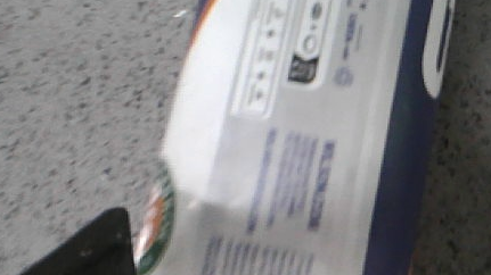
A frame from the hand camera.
- You're looking through the wrist camera. How would you move to aim straight at the can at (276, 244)?
- 1.1cm to the left, then 0.7cm down
- What is the depth gap between the gripper fingertips and the can, along the approach direction only?
- 0.9cm
